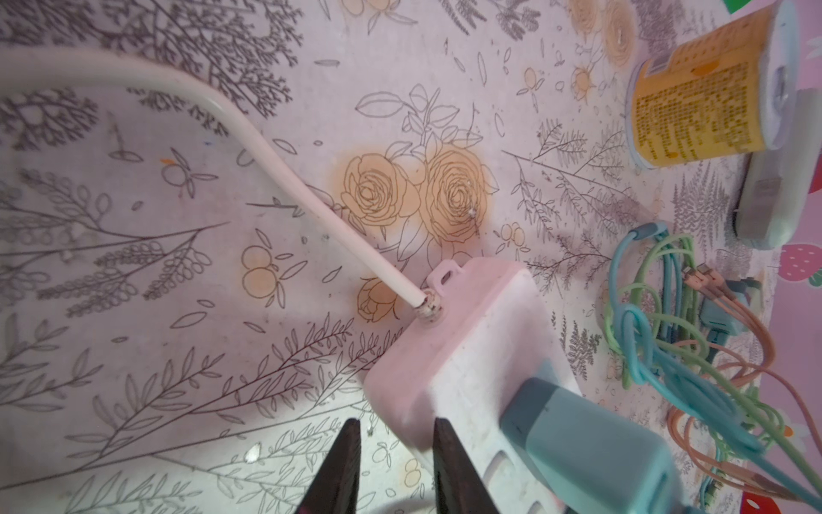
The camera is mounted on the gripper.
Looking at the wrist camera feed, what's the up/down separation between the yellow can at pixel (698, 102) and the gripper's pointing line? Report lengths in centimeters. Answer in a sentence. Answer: Looking through the wrist camera, the vertical separation between the gripper's forward line and the yellow can at pixel (698, 102) is 9.4 cm up.
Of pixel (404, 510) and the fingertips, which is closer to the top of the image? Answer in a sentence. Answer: The fingertips are closer to the top edge than pixel (404, 510).
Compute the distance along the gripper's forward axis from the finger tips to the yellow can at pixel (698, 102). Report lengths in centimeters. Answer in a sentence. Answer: For the fingertips to be even with the yellow can at pixel (698, 102), the arm must advance 13.2 cm.
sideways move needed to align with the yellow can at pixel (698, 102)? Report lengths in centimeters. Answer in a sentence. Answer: With respect to the gripper tips, the lateral displacement of the yellow can at pixel (698, 102) is 18.1 cm right.
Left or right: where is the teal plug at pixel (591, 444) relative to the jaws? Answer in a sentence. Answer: Compared with the jaws, the teal plug at pixel (591, 444) is off to the right.
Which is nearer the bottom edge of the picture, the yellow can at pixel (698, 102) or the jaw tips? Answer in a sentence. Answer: The jaw tips are nearer the bottom of the picture than the yellow can at pixel (698, 102).
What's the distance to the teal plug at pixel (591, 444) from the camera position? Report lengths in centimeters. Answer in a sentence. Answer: The distance from the camera to the teal plug at pixel (591, 444) comes out to 9.1 cm.
